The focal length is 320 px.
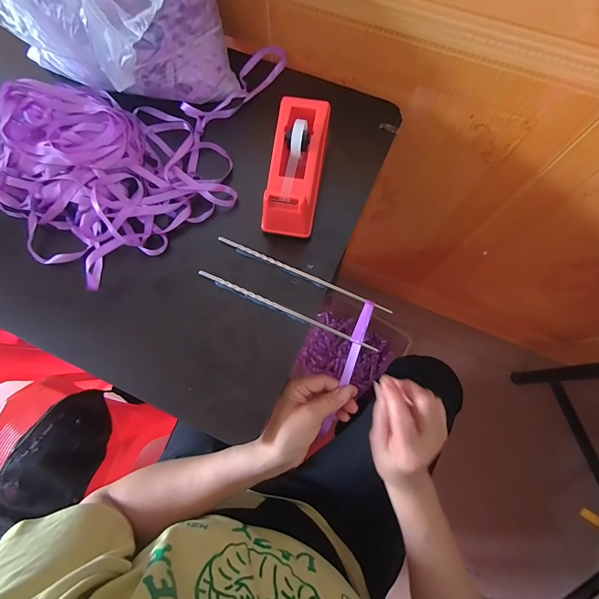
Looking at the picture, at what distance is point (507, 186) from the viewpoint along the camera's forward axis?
0.540 metres

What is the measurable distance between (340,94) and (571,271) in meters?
0.584

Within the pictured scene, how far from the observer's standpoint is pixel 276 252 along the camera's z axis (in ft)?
1.273

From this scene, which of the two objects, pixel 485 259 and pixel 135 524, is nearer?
pixel 135 524

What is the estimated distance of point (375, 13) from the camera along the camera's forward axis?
41.0 cm

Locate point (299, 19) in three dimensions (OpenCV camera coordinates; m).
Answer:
(0.000, -0.393, 0.446)

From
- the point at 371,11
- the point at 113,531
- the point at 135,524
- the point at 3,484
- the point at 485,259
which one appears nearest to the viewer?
the point at 113,531

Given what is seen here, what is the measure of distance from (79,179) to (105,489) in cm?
35.6

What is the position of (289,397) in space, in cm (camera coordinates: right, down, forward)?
(-1.2, 10.9, 35.7)

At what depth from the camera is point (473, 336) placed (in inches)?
45.06

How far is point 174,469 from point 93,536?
0.318 ft

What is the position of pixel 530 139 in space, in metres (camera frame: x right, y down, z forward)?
(0.331, -0.229, 0.456)

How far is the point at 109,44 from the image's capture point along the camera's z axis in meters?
0.332

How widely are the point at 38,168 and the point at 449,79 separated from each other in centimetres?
53.9

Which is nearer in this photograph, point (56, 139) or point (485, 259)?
point (56, 139)

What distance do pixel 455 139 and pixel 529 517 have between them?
3.794 ft

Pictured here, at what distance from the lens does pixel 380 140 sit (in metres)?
0.439

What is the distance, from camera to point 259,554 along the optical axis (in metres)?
0.302

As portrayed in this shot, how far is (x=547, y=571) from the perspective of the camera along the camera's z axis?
3.070 feet

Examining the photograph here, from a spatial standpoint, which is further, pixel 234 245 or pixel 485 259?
pixel 485 259

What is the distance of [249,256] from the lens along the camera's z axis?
38.6cm

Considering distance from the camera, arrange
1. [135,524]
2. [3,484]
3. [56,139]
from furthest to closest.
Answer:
[3,484]
[56,139]
[135,524]

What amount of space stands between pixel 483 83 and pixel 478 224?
29.7 centimetres
